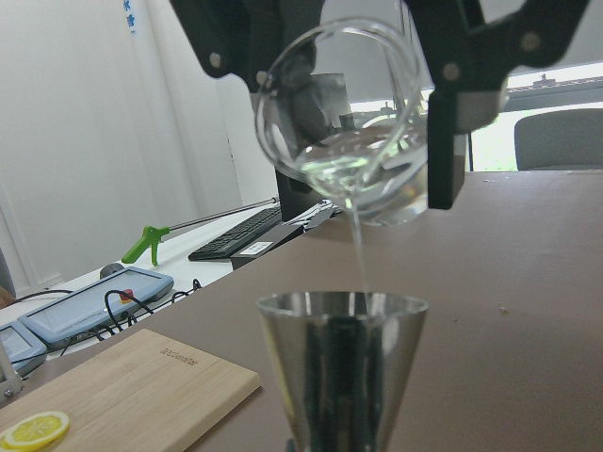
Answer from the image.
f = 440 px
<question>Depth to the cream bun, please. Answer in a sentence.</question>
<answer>I don't see the cream bun anywhere in the frame.</answer>
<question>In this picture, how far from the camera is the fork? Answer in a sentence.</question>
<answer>I can't spot any fork.</answer>
